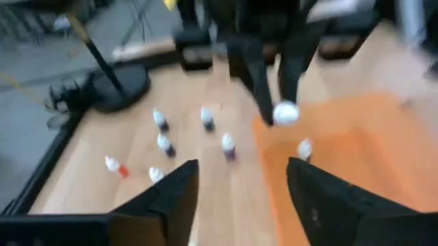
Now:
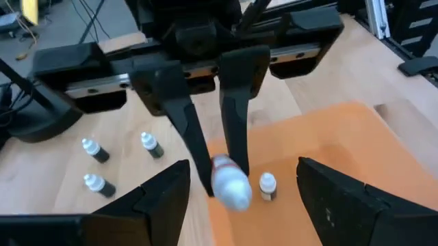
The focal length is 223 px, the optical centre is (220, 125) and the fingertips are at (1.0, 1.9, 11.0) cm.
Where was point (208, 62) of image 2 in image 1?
[276, 42]
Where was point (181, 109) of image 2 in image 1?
[258, 69]
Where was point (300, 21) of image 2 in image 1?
[345, 20]
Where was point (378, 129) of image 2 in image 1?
[399, 116]
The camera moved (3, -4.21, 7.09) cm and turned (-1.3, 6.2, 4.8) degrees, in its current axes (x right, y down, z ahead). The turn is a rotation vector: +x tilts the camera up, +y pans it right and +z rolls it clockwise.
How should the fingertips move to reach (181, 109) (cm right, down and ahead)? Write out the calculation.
Match in image 1: (258, 69)
Lens distortion: small
Corrected for the turn = (258, 69) rotated by (1.3, -6.2, -4.8) degrees = (229, 62)
Disparity in x = 229 - 181 = 48 px
Pixels from centre = 229 - 220 = 9 px
Depth = (focal length * move right - pixels from centre * move ahead) / disparity = (223 * 3 - 9 * 7.09) / 48 = (669 - 63.81) / 48 = 605.19 / 48 = 12.6 cm
Right of the camera = (x - centre x) * depth / focal length = (181 - 220) * 12.6 / 223 = -2.2 cm
Down from the camera = (y - centre y) * depth / focal length = (109 - 125) * 12.6 / 223 = -0.9 cm
From the fingertips = (right, down, depth) - fingertips = (-2.2, -0.9, 12.6) - (1.0, 1.9, 11.0) = (-3.2, -2.8, 1.6) cm
Between the fingers? no
